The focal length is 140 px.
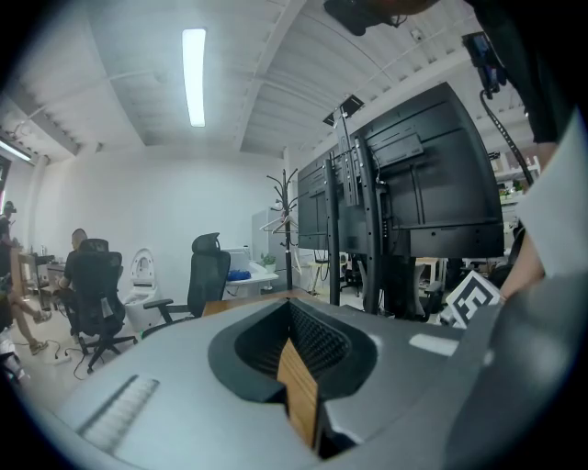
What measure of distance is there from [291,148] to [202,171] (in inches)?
66.91

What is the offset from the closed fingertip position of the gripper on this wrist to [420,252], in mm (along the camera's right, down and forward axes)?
(434, 18, 263)

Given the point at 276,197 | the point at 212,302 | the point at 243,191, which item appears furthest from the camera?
the point at 276,197

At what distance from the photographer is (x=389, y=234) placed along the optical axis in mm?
492

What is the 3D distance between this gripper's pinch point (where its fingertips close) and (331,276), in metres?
0.570

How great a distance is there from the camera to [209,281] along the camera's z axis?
2.781 ft

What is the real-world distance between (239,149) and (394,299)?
290.8 cm

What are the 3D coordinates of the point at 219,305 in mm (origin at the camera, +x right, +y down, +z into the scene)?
(-388, 392, 641)

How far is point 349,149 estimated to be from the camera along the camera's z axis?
564 millimetres

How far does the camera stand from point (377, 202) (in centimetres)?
45.9

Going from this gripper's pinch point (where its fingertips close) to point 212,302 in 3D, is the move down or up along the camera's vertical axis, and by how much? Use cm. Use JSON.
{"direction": "down", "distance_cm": 34.2}

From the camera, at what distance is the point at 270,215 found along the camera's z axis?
5.438 feet

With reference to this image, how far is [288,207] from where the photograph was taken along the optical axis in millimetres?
1192

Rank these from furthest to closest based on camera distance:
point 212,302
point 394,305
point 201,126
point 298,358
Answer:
point 201,126 > point 394,305 > point 212,302 > point 298,358

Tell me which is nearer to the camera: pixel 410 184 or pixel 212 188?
pixel 410 184

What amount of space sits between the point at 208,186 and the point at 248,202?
694mm

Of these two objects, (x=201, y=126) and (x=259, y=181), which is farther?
(x=259, y=181)

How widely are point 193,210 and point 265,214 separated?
1.128m

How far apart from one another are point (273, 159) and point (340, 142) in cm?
223.8

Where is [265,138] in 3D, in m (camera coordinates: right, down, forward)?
(-0.474, -1.682, 2.169)

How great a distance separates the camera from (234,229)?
206.7 centimetres

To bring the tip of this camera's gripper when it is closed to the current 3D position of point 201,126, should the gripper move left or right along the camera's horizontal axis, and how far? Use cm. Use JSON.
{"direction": "left", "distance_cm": 113.3}

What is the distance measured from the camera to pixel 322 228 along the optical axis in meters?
0.856

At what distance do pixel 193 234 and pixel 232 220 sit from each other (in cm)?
62.6

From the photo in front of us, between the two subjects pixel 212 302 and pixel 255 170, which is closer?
pixel 212 302

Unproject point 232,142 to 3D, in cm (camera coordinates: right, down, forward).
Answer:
(-106.8, -163.2, 215.2)

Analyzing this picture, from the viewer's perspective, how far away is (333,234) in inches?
24.63
